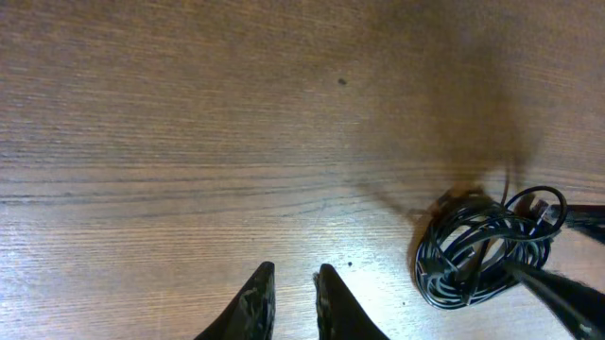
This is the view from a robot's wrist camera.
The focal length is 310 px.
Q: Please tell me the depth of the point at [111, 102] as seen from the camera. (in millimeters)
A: 149 mm
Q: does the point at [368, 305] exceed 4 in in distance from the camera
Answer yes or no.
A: Yes
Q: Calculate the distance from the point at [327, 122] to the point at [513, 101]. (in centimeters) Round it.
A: 15 cm
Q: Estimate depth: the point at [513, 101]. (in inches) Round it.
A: 9 in
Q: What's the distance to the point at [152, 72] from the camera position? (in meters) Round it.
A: 0.15 m
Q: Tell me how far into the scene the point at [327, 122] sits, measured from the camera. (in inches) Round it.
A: 7 in
